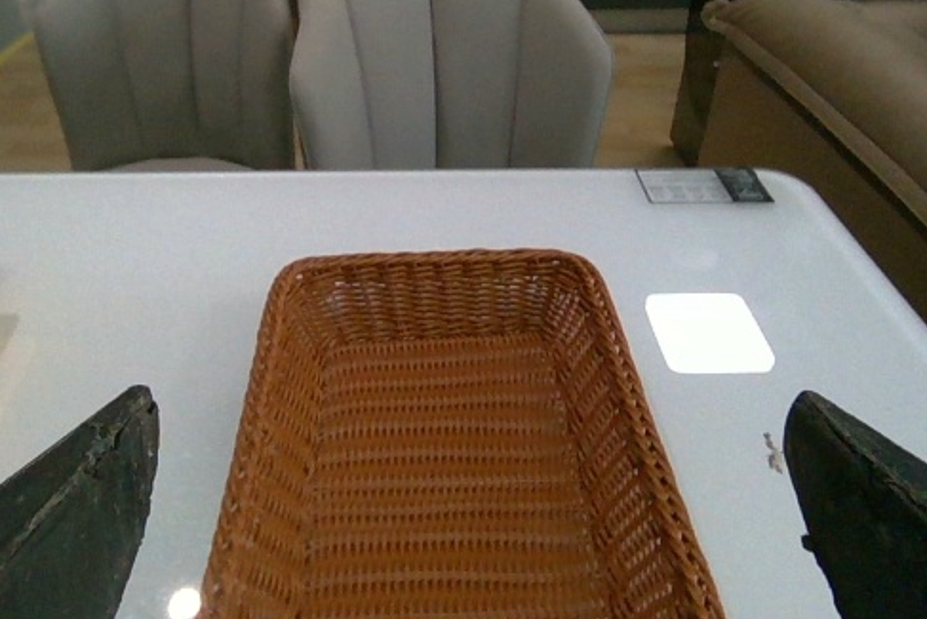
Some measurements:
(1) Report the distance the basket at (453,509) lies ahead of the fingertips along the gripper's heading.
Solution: 24.4cm
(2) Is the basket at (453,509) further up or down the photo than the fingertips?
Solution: down
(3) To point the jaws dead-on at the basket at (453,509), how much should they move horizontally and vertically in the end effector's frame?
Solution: right by 1.9cm; down by 30.6cm
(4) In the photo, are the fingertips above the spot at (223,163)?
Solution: no
